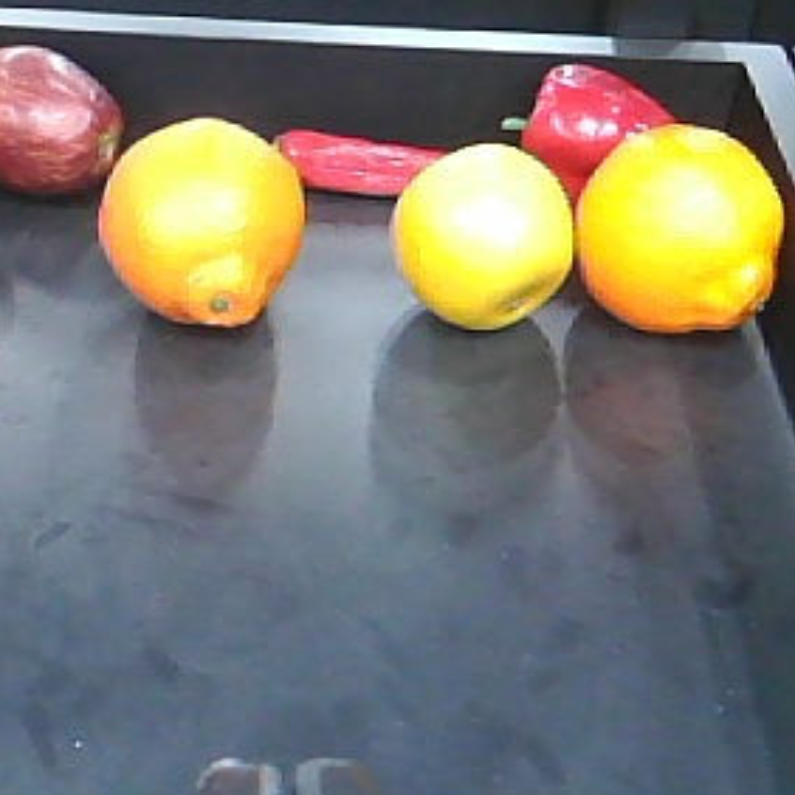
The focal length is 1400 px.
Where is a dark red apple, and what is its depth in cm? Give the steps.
Location: (43, 125)
Edge pixels: (42, 49), (42, 193)
Size in the image = 193 − 49 = 144 px
True size ≈ 7.2 cm
Depth = focal length × true size ÷ size in the image = 1400 × 7.2 ÷ 144 = 70.0 cm
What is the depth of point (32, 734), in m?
0.476
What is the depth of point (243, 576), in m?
0.540
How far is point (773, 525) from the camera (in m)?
0.571
